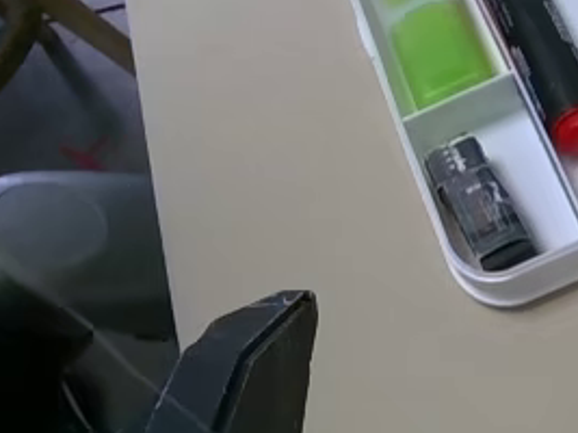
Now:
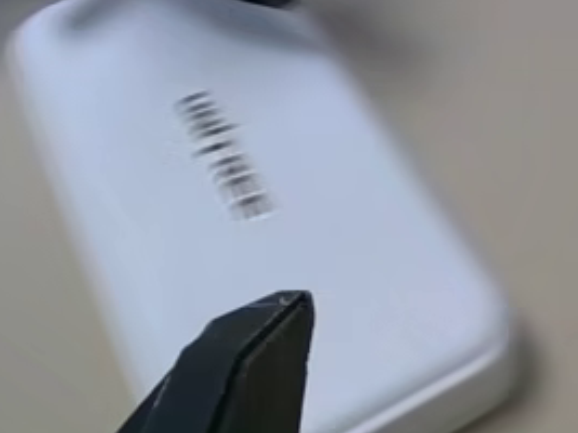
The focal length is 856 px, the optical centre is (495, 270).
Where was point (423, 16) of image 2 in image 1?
out of view
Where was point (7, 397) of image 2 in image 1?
[293, 174]
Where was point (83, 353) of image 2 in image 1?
[354, 141]
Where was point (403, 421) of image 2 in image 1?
out of view
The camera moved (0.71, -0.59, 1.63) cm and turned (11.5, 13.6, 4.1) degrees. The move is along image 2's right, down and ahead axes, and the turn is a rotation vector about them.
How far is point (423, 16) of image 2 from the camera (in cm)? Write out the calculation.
In image 1: out of view, so can't triangulate
Depth by eye ≈ 31.1 cm
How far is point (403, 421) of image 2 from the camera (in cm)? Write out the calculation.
In image 1: out of view, so can't triangulate
Depth by eye ≈ 20.6 cm
